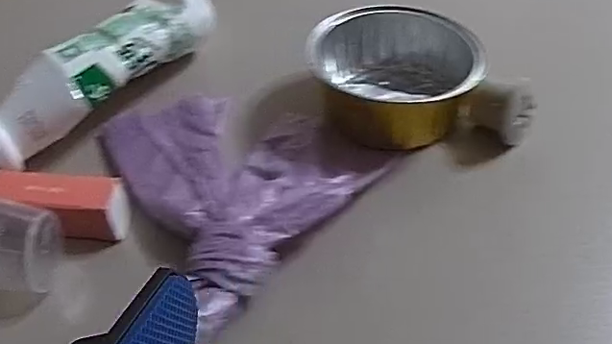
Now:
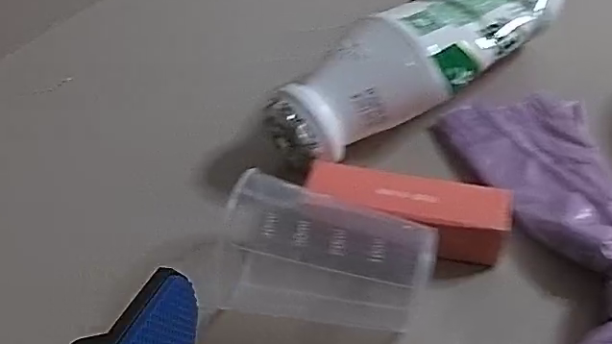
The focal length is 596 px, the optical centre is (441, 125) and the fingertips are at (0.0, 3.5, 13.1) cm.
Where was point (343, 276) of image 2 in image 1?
[12, 254]
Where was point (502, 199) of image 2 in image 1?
[113, 185]
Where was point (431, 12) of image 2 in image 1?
[81, 41]
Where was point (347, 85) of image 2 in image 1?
[16, 110]
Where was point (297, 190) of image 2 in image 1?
out of view
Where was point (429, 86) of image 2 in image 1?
[71, 103]
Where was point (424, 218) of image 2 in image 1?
[51, 205]
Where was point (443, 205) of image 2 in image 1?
[68, 194]
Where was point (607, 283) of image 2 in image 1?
[189, 246]
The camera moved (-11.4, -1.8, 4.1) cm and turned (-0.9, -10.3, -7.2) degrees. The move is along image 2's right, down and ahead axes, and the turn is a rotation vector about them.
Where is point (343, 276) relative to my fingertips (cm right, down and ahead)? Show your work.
Match in image 1: (12, 254)
Lens distortion: too large to triangulate
Depth by eye: about 17.1 cm
Right of the camera: about -2.9 cm
Down from the camera: about 4.5 cm
From the fingertips = (right, down, depth) - fingertips = (-2.9, 4.5, 17.1) - (0.0, 3.5, 13.1) = (-2.9, 1.0, 4.0) cm
Between the fingers? no
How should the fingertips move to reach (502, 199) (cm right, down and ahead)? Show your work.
Match in image 1: (113, 185)
Lens distortion: too large to triangulate
Depth by eye: about 19.1 cm
Right of the camera = (x - centre x) * depth / focal length = (502 - 441) * 19.1 / 596 = 2.0 cm
Down from the camera = (y - centre y) * depth / focal length = (199 - 125) * 19.1 / 596 = 2.4 cm
From the fingertips = (right, down, depth) - fingertips = (2.0, 2.4, 19.1) - (0.0, 3.5, 13.1) = (2.0, -1.1, 6.0) cm
Between the fingers? no
